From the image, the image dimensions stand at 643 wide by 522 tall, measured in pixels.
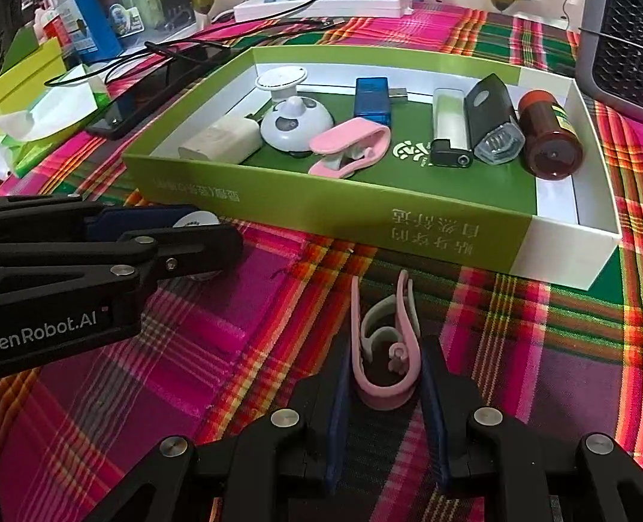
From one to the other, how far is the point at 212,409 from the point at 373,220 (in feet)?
0.31

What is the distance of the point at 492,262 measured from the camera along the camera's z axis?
0.442 feet

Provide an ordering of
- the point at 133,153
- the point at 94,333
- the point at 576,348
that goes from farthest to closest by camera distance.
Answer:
1. the point at 133,153
2. the point at 576,348
3. the point at 94,333

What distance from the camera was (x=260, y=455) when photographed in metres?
0.07

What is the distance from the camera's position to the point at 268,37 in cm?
36.5

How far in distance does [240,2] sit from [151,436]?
2.184ft

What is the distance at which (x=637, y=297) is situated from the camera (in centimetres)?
11.6

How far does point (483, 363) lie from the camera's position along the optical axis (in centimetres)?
11.8

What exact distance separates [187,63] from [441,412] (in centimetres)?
39.3

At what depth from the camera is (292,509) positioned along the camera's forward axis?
0.10 m

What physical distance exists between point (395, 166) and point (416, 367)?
117 millimetres

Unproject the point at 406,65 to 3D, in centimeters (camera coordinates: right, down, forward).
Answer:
(5.3, -13.3, 21.9)

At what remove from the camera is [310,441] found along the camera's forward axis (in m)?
0.07

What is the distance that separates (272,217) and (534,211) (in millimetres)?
124

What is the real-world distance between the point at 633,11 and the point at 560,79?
9.4cm

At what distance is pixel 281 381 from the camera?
12.7 cm

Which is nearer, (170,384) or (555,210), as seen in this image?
(170,384)

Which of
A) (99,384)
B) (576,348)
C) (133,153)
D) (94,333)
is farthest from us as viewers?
(133,153)

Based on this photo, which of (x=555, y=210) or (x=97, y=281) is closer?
(x=97, y=281)

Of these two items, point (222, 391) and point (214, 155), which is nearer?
point (222, 391)

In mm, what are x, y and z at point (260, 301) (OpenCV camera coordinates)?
(-25, 16, 150)

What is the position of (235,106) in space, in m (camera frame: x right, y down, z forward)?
(-0.069, -0.116, 0.259)

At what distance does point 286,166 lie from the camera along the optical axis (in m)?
0.20
